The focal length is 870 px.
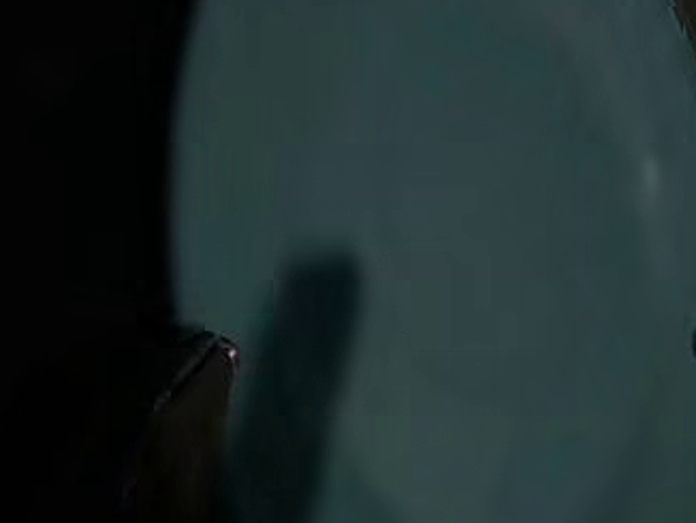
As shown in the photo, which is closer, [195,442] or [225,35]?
[195,442]

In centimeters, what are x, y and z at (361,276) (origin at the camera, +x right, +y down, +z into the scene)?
(0.3, 0.3, 15.4)

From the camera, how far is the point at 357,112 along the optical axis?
6.58 inches

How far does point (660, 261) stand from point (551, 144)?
57 mm

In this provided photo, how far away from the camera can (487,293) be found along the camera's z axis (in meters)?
0.194

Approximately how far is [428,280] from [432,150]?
0.029 metres

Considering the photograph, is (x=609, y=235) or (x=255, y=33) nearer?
(x=255, y=33)

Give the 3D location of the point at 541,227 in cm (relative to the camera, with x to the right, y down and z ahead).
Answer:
(4.8, -0.9, 21.4)

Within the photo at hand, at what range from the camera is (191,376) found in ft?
0.305

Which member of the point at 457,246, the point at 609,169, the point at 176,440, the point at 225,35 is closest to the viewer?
the point at 176,440

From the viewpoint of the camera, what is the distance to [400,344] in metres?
0.165

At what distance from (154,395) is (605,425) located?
16.3 cm

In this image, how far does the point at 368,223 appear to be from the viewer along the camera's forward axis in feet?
0.532

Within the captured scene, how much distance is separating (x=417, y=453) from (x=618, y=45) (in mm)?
138

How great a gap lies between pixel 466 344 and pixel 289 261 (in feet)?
0.210

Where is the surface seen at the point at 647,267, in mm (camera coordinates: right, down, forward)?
(88, 2, 247)

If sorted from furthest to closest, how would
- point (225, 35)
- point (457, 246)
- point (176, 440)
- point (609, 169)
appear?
point (609, 169) → point (457, 246) → point (225, 35) → point (176, 440)

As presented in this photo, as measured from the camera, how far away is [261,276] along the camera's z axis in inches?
4.99

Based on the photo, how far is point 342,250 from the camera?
0.151m

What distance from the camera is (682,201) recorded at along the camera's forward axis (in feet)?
0.838

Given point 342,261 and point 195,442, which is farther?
point 342,261

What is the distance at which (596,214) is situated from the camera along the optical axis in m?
0.234

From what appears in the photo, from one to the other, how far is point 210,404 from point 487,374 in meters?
0.103
